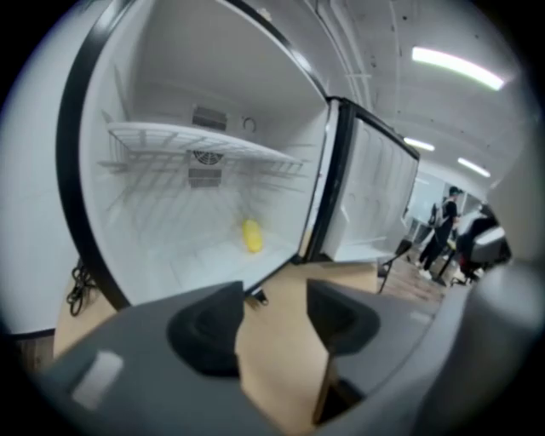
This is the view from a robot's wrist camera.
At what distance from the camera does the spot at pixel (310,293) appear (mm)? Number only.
87
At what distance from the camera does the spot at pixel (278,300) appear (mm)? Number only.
273
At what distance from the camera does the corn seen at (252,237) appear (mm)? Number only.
335
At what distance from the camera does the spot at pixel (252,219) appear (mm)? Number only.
463
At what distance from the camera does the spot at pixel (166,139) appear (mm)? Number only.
121
